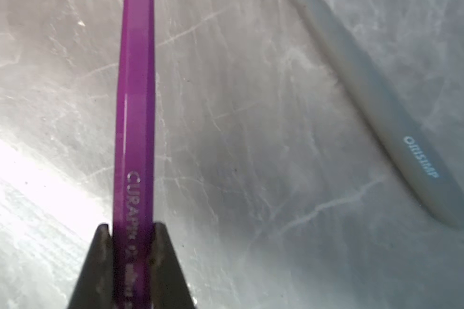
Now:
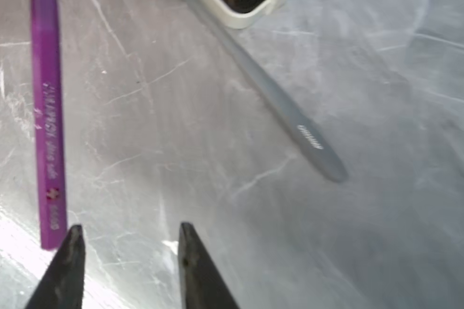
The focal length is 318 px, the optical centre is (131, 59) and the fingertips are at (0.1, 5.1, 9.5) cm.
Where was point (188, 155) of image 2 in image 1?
[212, 166]
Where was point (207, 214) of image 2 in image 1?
[236, 255]
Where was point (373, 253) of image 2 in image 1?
out of view
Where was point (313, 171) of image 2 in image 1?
[410, 204]
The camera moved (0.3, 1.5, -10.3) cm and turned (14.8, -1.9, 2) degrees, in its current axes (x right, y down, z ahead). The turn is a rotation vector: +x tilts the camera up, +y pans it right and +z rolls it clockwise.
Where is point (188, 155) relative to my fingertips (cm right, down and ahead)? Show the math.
Match in image 1: (212, 166)
Lens distortion: small
With the camera's turn undone = (212, 166) rotated by (-14.8, 1.9, -2) degrees = (241, 267)
Parallax in y = 267 - 155 = 112 px
Pixels from centre = 267 - 59 = 208 px
Depth = (focal length * move down - pixels from centre * move ahead) / parallax = (318 * 1.5 - 208 * (-10.3)) / 112 = (477 - (-2142.4)) / 112 = 2619.4 / 112 = 23.4 cm
Right of the camera: about 4.2 cm
Down from the camera: about 6.6 cm
From the fingertips = (right, down, depth) - fingertips = (4.2, 6.6, 23.4) - (0.1, 5.1, 9.5) = (4.1, 1.5, 13.9) cm
Between the fingers? no
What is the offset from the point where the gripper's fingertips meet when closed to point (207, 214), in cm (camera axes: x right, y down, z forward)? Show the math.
Match in image 1: (236, 255)
Lens distortion: small
With the camera's turn undone = (236, 255) rotated by (-14.8, 1.9, -2) degrees = (284, 392)
Parallax in y = 392 - 214 = 178 px
Pixels from centre = 392 - 59 = 333 px
Depth = (focal length * move down - pixels from centre * move ahead) / parallax = (318 * 1.5 - 333 * (-10.3)) / 178 = (477 - (-3429.9)) / 178 = 3906.9 / 178 = 21.9 cm
Right of the camera: about 5.3 cm
Down from the camera: about 10.0 cm
From the fingertips = (right, down, depth) - fingertips = (5.3, 10.0, 21.9) - (0.1, 5.1, 9.5) = (5.2, 4.9, 12.4) cm
Between the fingers? no
